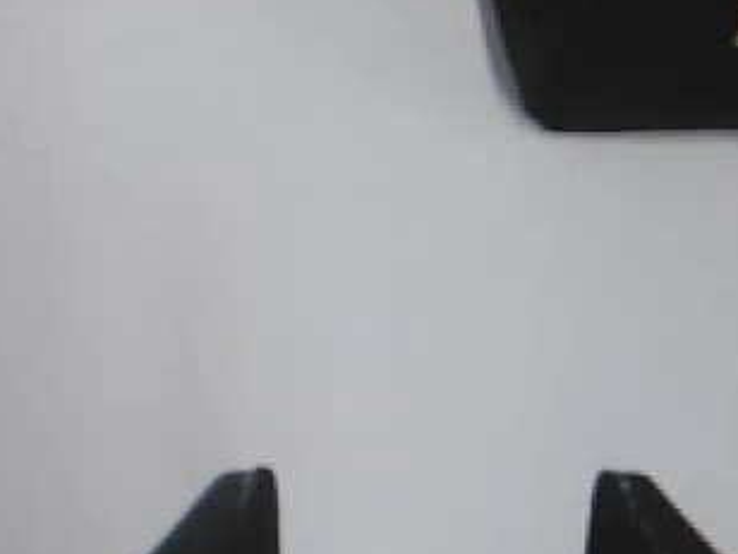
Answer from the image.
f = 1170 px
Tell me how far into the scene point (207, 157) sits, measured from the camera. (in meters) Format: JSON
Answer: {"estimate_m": 0.374}
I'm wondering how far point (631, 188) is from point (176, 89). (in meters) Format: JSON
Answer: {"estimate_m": 0.153}
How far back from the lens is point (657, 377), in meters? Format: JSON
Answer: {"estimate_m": 0.365}
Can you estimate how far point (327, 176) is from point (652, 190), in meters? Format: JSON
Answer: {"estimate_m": 0.110}
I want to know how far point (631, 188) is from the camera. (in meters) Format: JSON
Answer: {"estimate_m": 0.390}
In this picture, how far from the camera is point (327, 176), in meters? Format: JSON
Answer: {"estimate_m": 0.377}
